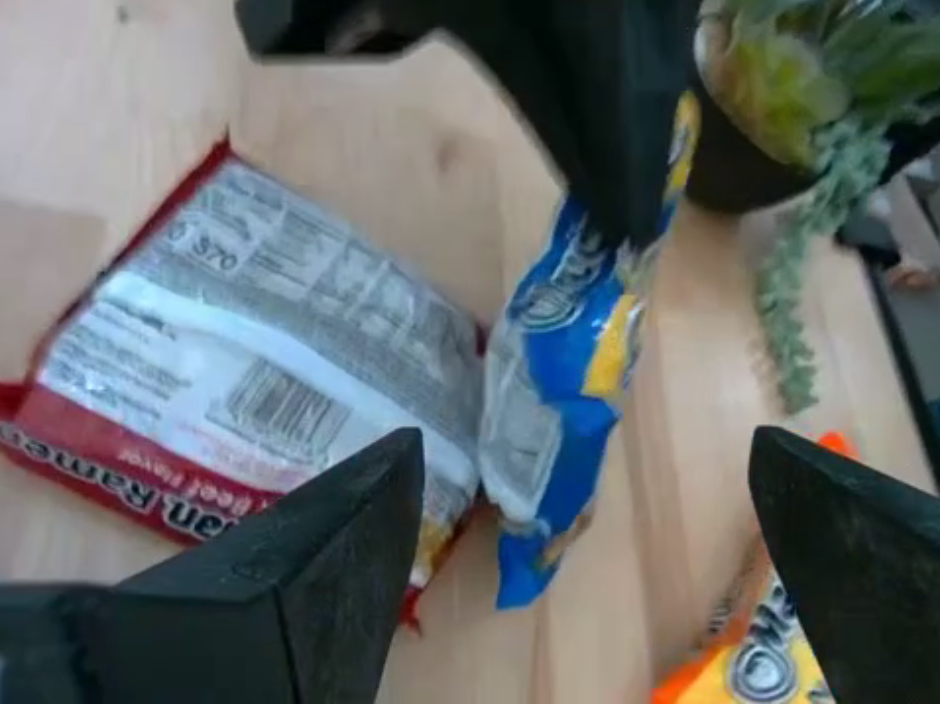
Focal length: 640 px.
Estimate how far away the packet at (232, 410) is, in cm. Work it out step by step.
True size ≈ 10.2 cm
Opposite edges: (154, 528), (353, 232)
Apparent size = sqrt((353 - 154)^2 + (528 - 232)^2) = 357 px
Depth = focal length * true size / apparent size = 640 * 10.2 / 357 = 18.3 cm
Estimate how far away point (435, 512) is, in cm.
18.0
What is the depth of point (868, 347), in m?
0.347
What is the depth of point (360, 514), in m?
0.077
